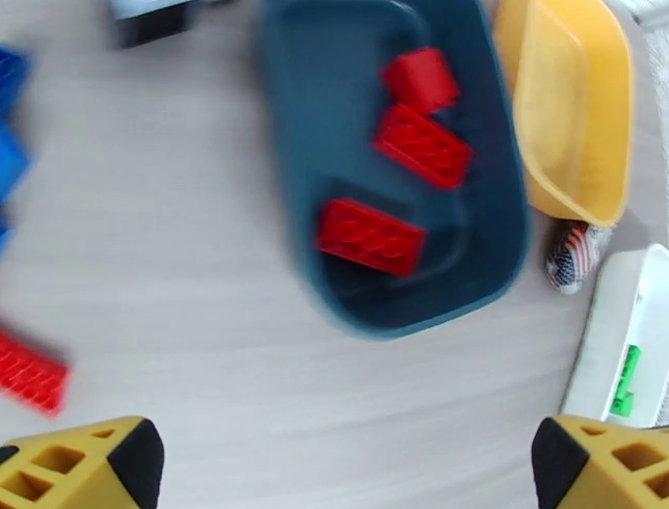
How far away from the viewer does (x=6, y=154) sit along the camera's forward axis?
0.181m

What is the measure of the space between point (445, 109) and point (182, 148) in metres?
0.192

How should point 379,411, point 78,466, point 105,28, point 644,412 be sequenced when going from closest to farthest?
point 78,466 → point 105,28 → point 379,411 → point 644,412

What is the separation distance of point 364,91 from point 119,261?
20.0 centimetres

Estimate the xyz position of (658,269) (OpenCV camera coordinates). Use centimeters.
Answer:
(38.7, 2.0, 40.9)

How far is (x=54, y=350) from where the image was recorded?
221mm

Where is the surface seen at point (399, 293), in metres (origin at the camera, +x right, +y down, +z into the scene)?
(0.045, 0.027, 0.301)

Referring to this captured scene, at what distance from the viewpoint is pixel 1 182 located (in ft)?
0.614

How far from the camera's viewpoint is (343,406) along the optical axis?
11.79 inches

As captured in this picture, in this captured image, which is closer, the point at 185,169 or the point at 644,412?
the point at 185,169

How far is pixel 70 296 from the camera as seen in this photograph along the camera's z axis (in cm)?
22.6

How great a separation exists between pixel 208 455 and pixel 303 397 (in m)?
0.079

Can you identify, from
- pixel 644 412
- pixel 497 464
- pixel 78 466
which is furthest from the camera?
pixel 644 412

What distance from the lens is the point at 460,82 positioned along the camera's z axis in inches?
11.63

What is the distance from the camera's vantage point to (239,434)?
0.885 ft

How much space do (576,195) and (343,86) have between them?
9.97 inches

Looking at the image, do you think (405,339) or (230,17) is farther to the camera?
(405,339)

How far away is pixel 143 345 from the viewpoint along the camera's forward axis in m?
0.245

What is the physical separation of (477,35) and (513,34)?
0.231 ft

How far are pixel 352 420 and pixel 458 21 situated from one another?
11.87 inches

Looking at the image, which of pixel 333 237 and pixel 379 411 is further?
pixel 379 411

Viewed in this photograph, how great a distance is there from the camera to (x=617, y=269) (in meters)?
0.389

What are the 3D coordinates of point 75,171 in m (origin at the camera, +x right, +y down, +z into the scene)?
(-0.156, -0.049, 0.225)
